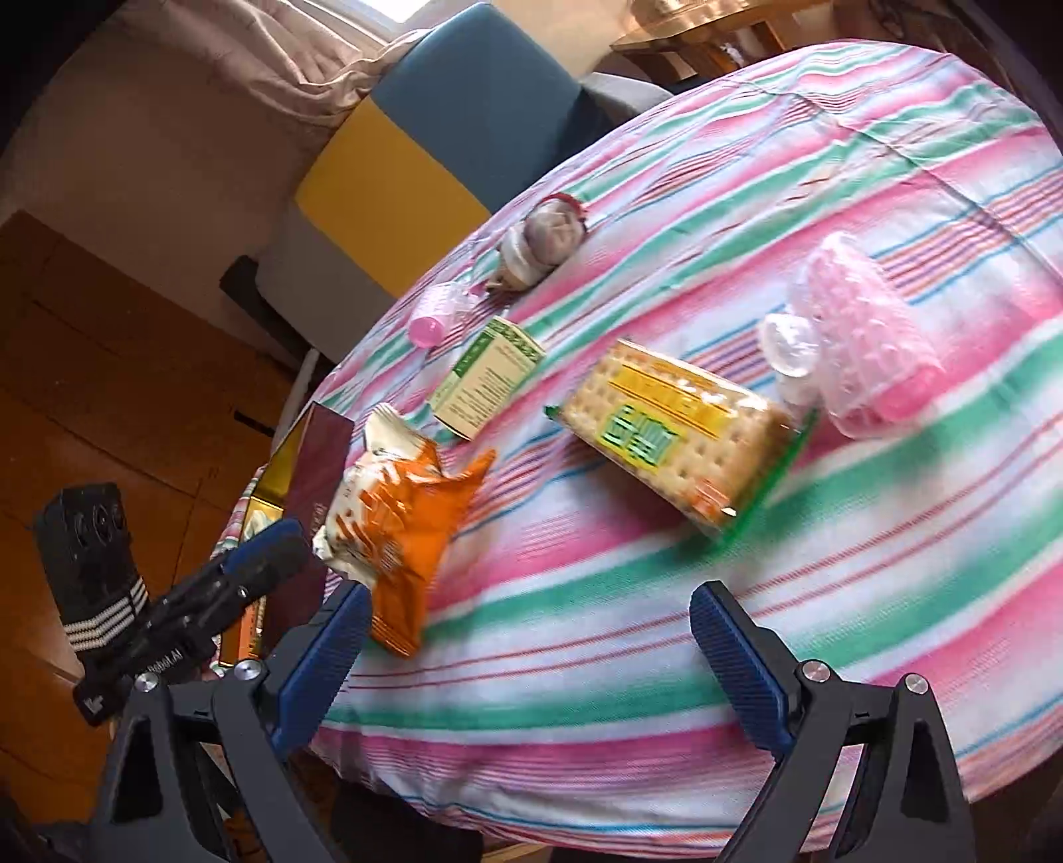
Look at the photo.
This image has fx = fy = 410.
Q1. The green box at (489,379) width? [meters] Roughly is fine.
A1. Looks like 0.04 meters.

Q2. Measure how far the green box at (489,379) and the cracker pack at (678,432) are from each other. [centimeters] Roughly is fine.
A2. My estimate is 13 centimeters.

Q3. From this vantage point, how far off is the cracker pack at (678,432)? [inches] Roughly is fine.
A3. 5 inches, roughly.

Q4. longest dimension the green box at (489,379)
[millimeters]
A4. My estimate is 71 millimeters.

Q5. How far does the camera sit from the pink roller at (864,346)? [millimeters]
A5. I'd estimate 82 millimeters.

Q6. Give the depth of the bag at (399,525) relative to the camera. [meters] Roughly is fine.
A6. Its depth is about 0.19 meters.

